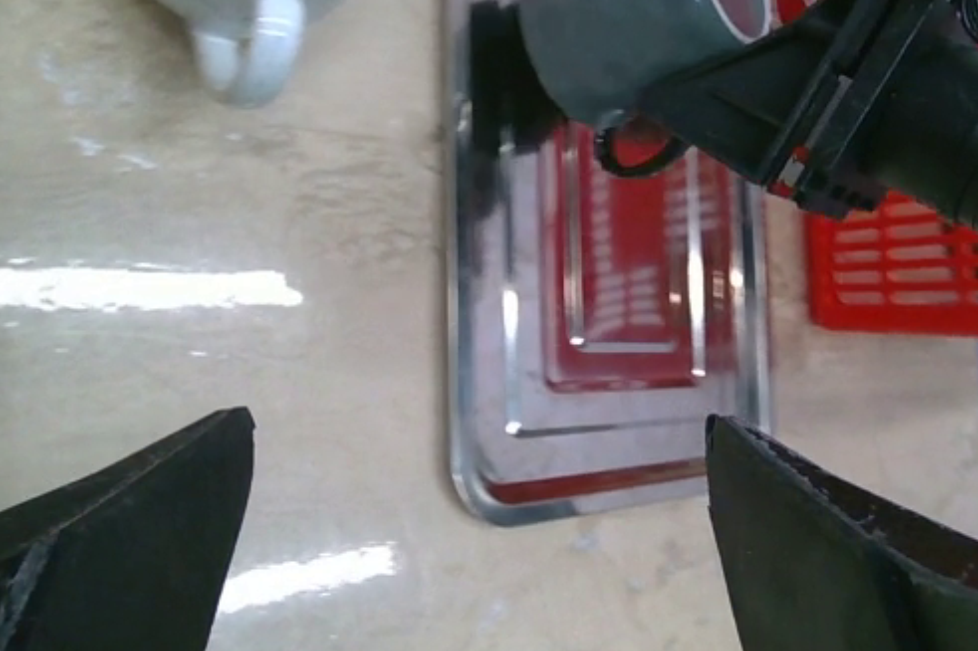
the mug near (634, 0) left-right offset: Right 5.9 cm.
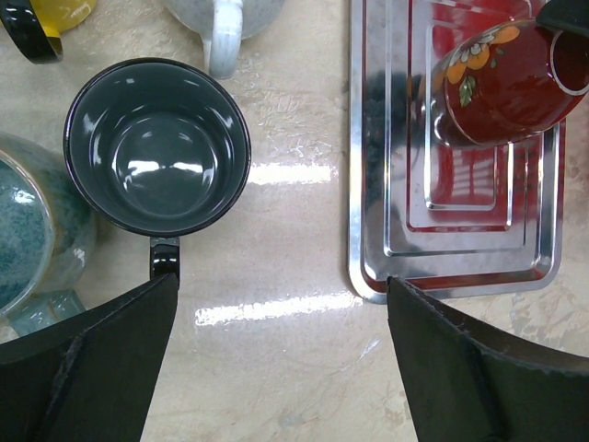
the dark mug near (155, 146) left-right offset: Left 9.2 cm.
